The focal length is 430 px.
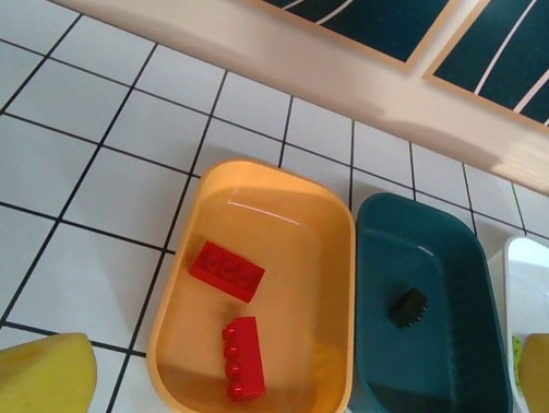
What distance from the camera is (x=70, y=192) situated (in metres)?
0.431

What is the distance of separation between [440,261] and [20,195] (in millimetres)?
468

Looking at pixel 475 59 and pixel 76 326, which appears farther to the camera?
pixel 475 59

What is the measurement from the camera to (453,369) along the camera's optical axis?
17.92 inches

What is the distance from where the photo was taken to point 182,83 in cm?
56.6

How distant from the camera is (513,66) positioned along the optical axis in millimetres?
550

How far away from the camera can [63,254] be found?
396mm

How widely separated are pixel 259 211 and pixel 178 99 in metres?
0.184

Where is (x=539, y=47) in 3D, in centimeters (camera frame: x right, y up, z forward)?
(34.0, 20.4, 52.5)

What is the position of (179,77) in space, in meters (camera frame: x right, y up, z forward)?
(-0.124, 0.170, 0.570)

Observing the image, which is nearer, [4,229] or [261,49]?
[4,229]

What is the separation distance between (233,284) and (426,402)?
22.9 cm

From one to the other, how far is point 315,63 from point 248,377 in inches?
16.46

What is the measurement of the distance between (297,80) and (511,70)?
29.2 cm

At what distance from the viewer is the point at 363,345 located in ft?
1.442

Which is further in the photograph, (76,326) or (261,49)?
(261,49)

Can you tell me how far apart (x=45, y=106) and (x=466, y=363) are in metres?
0.527

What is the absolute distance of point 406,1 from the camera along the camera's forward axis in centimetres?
50.7

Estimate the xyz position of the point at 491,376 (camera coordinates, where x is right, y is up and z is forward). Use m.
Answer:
(0.213, -0.166, 0.411)

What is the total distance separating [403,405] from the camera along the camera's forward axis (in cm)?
41.8

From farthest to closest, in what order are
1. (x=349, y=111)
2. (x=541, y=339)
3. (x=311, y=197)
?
(x=349, y=111) > (x=311, y=197) > (x=541, y=339)

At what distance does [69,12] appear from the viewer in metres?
0.567

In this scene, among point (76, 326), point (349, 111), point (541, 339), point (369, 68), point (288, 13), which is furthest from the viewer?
point (349, 111)
